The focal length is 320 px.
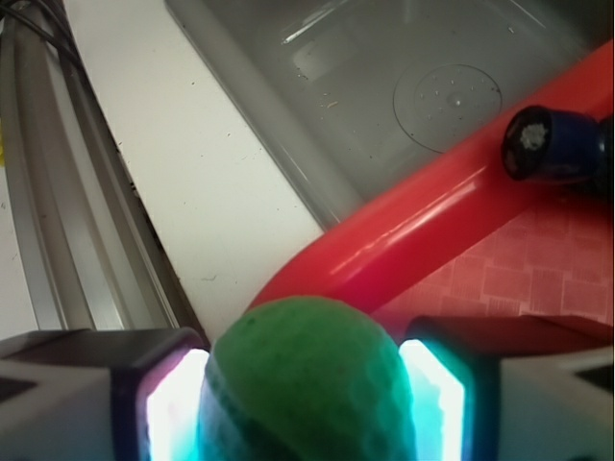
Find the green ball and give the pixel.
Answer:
[302,383]

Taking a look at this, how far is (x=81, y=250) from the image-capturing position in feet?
0.269

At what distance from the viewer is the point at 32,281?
0.273ft

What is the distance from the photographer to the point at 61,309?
0.080 metres
